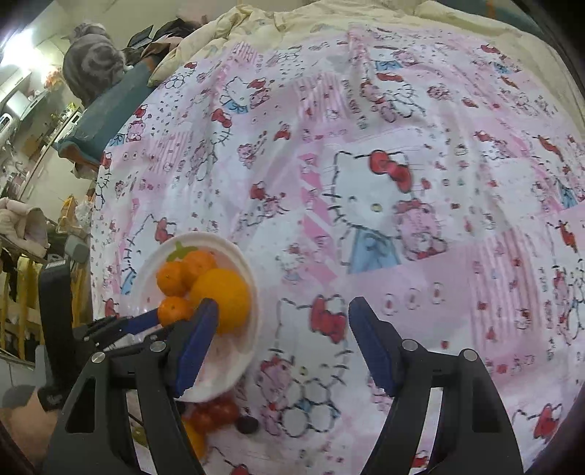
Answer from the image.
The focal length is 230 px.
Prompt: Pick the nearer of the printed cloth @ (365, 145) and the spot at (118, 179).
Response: The printed cloth @ (365, 145) is closest.

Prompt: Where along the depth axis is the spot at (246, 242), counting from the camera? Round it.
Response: About 0.25 m.

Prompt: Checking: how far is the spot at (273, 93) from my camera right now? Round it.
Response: Maybe 0.32 m.

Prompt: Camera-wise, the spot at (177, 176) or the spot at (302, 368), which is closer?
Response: The spot at (302, 368) is nearer the lens.

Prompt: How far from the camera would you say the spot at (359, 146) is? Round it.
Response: Roughly 0.23 m.

